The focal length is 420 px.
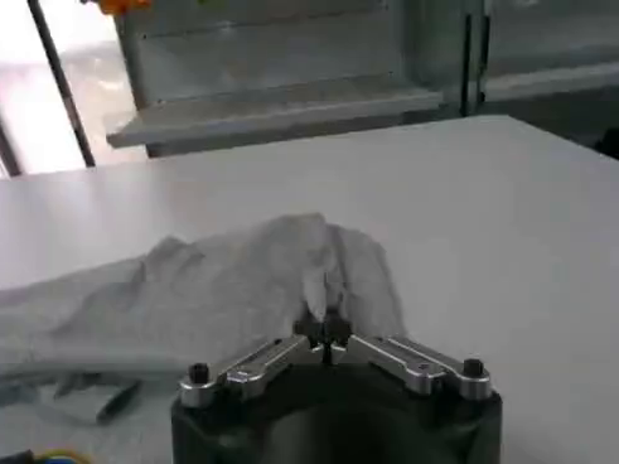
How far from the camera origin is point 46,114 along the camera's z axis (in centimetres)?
167.7

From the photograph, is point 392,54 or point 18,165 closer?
point 392,54

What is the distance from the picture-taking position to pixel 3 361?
0.764 feet

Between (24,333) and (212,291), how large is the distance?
0.118m

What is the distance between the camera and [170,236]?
34.0cm

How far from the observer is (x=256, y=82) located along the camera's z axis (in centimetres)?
143.4

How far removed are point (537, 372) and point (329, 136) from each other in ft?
1.532

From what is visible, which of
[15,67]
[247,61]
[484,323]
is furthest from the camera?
[15,67]

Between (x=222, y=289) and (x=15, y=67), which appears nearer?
(x=222, y=289)

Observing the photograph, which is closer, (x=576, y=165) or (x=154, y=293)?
(x=154, y=293)

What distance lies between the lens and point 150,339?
9.63 inches

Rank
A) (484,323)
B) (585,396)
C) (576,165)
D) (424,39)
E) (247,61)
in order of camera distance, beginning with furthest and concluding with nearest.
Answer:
1. (247,61)
2. (424,39)
3. (576,165)
4. (484,323)
5. (585,396)

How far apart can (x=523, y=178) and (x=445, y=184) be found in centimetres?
7.4

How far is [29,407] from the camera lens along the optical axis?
0.695ft

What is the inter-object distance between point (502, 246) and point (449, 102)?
92.3 centimetres

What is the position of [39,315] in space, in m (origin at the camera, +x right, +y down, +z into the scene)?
(-0.179, 0.056, 0.275)

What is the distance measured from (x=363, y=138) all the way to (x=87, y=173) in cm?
38.8

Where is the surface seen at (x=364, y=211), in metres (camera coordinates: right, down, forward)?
(0.049, -0.018, 0.369)

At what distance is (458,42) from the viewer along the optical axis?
1008 millimetres

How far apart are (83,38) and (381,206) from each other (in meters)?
1.627

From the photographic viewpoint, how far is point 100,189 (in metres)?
0.513

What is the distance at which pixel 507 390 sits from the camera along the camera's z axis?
0.604 ft

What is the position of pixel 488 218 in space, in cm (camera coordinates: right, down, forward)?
(14.3, -1.0, 33.1)
